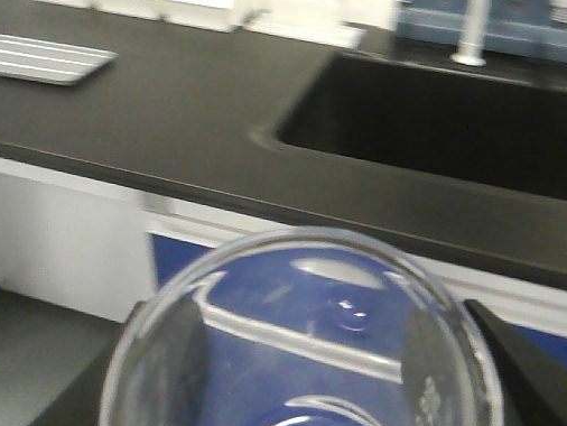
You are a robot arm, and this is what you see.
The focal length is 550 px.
**depth check: pixel column 230, row 350 vs the silver tray @ column 29, row 57, which is farther**
The silver tray @ column 29, row 57

**Is pixel column 55, row 118 nearer than 100 cm to the camera or not? Answer yes or no.**
Yes

**Can you tell if pixel column 526, row 220 is closer to the camera than pixel column 271, row 387? Answer yes or no.**
No

